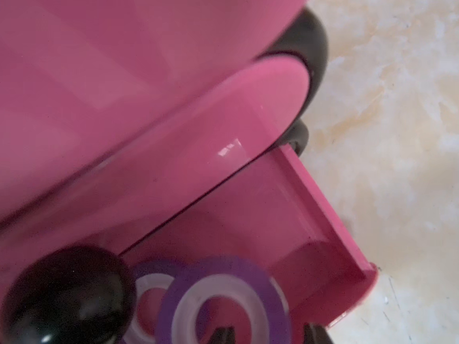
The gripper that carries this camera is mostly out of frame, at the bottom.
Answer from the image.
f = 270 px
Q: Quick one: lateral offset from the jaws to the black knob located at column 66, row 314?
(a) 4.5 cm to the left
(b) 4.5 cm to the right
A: a
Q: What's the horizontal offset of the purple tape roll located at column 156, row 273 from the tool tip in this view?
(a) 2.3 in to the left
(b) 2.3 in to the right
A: a
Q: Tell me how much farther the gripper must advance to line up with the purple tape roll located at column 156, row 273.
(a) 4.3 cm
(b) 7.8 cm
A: a
